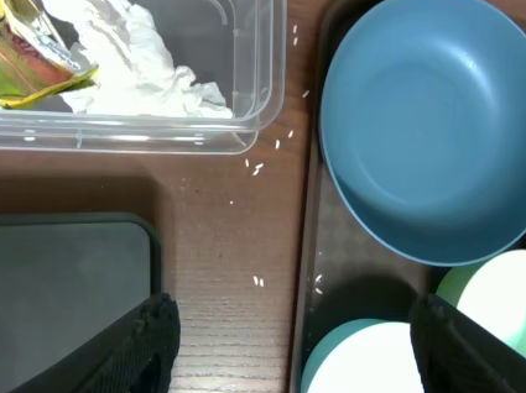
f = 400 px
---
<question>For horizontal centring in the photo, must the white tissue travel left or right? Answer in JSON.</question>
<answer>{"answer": "right"}</answer>
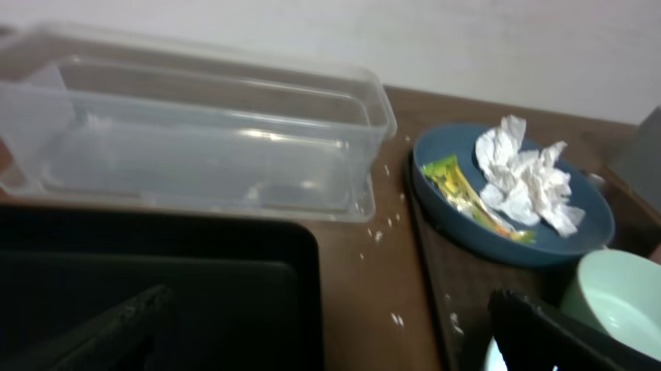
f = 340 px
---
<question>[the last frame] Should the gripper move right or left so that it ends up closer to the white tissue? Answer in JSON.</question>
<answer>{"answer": "right"}</answer>
